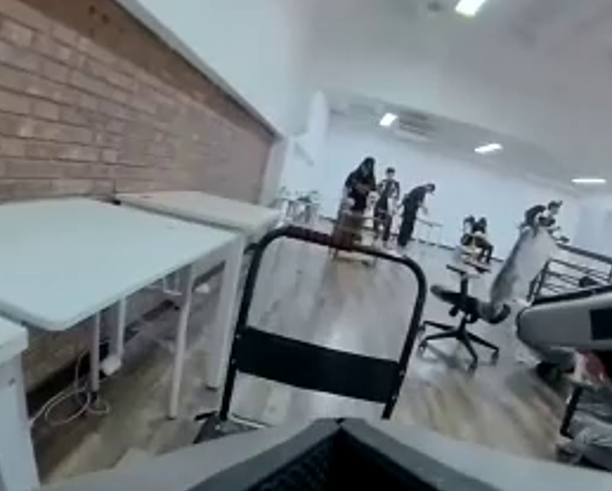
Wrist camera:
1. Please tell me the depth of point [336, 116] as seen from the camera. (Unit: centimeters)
507.4 cm.
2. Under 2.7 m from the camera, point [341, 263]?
No.
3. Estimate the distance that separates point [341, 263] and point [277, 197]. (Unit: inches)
49.4 in.
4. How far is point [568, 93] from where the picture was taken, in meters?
3.533 m.
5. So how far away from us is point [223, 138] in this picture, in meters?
2.501 m.
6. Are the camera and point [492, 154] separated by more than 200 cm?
Yes.
